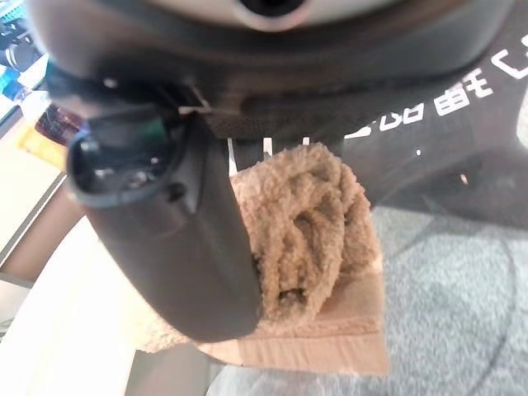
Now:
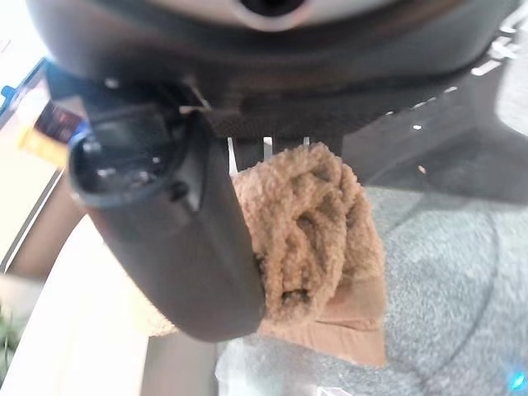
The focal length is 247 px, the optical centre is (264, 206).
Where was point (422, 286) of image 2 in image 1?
[434, 317]
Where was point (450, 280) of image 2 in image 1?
[463, 312]
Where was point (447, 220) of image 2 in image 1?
[460, 246]
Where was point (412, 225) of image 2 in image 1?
[423, 249]
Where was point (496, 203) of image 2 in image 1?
[513, 230]
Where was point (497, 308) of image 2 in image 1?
[516, 347]
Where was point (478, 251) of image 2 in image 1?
[495, 281]
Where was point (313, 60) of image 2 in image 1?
on the gripper
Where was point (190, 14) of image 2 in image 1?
on the gripper
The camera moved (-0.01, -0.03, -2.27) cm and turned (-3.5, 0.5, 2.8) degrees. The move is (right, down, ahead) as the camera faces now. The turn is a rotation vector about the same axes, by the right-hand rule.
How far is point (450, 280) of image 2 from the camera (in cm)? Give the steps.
In image 1: (463, 312)
Lens distortion: small
With the camera's turn undone = (463, 312) rotated by (3.5, -0.5, -2.8) degrees = (459, 285)
Disparity in x = 459 - 450 = 9 px, too small to triangulate
Estimated depth ~ 40.3 cm
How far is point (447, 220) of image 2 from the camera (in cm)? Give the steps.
In image 1: (460, 246)
Lens distortion: small
With the camera's turn undone = (460, 246) rotated by (3.5, -0.5, -2.8) degrees = (457, 221)
Disparity in x = 457 - 447 = 10 px
Pixels from centre = 457 - 264 = 193 px
Depth = (focal length * move right - pixels from centre * move ahead) / disparity = (247 * (-0.01) - 193 * (-2.27)) / 10 = (-2.47 - (-438.11)) / 10 = 435.64 / 10 = 43.6 cm
